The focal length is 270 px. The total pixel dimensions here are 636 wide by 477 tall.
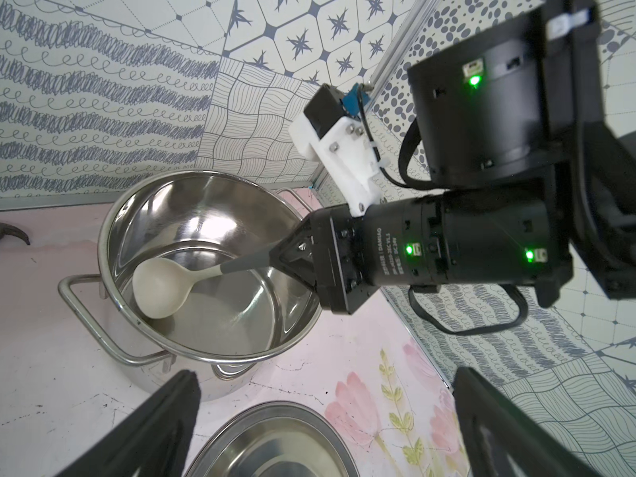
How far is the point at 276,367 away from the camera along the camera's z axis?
1.466 feet

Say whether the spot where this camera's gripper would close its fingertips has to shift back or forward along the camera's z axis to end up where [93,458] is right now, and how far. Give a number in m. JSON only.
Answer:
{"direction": "back", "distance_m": 0.034}

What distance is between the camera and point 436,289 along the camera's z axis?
0.574ft

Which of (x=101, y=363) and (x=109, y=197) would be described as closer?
(x=101, y=363)

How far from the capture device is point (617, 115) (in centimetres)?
40.5

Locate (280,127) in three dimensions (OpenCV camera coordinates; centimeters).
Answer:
(-8.8, -24.3, 61.7)

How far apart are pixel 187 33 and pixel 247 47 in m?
0.096

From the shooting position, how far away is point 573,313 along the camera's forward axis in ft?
1.602

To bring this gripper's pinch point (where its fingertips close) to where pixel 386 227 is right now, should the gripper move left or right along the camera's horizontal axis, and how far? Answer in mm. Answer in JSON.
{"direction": "right", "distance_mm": 41}

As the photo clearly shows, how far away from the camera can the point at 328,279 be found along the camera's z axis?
0.173 meters

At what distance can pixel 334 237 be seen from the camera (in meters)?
0.165

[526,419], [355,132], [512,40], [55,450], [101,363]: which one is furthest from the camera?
[101,363]

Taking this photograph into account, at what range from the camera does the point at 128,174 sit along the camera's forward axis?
49.7cm

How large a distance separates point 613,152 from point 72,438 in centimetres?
48.8

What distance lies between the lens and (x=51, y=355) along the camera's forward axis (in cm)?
32.6

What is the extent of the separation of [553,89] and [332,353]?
0.489 meters

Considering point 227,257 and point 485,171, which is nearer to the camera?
point 485,171

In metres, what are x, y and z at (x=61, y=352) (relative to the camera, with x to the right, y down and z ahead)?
(-0.307, 0.128, 0.332)

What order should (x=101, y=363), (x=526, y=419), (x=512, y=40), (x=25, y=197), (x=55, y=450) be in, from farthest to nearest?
(x=25, y=197), (x=101, y=363), (x=55, y=450), (x=512, y=40), (x=526, y=419)

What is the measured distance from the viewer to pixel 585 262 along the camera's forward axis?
0.126m

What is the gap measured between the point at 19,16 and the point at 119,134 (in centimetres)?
15.9

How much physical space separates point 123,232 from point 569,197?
39.8 cm

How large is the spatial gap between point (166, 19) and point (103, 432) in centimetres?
48.2

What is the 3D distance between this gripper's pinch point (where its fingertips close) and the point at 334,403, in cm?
42.1

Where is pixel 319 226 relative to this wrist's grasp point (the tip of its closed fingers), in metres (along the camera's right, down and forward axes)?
(-0.002, -0.056, 0.074)

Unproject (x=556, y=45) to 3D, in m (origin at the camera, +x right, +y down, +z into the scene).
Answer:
(0.094, -0.071, 0.100)

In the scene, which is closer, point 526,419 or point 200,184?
point 526,419
